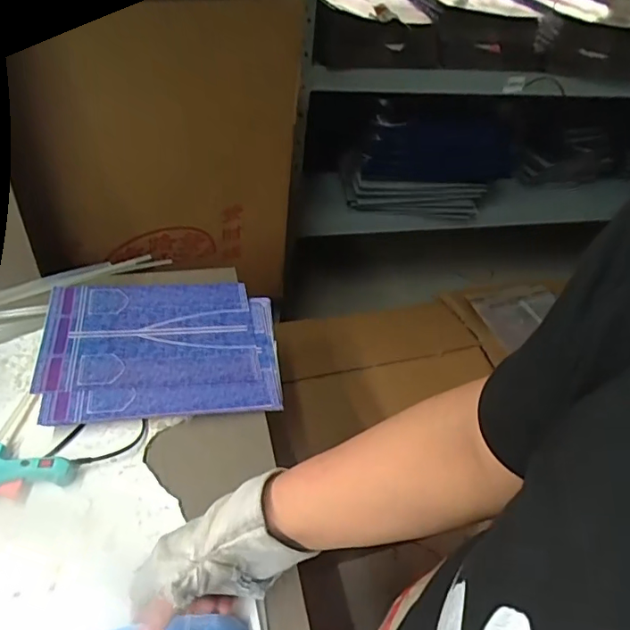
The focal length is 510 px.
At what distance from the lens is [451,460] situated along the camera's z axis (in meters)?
0.357

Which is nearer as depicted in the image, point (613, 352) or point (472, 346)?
point (613, 352)

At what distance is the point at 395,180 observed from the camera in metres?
1.684

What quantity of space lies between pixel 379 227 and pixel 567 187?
92.1cm

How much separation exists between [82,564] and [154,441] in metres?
0.158

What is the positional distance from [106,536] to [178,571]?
0.553 feet

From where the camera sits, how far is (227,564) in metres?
0.403

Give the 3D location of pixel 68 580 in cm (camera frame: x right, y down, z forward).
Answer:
(-23.5, 25.3, 48.6)

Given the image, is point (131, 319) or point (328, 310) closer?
point (131, 319)

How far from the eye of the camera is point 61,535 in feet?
1.706

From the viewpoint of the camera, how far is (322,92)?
4.621ft

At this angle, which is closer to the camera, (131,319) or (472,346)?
(131,319)

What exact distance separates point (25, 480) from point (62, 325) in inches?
9.27

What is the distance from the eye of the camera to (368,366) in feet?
3.717

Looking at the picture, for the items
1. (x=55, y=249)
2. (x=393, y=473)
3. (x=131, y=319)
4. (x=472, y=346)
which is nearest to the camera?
(x=393, y=473)

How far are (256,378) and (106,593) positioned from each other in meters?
0.302

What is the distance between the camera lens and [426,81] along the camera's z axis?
4.832ft

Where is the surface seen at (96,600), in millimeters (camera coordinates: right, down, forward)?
(-203, 267, 475)

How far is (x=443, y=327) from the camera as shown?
4.091 ft

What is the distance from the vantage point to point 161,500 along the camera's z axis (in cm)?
55.9

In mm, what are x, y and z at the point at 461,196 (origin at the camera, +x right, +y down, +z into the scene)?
(504, -406, 1752)

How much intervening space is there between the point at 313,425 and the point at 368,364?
18.7 centimetres

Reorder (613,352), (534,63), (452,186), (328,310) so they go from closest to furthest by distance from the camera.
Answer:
(613,352) < (534,63) < (452,186) < (328,310)
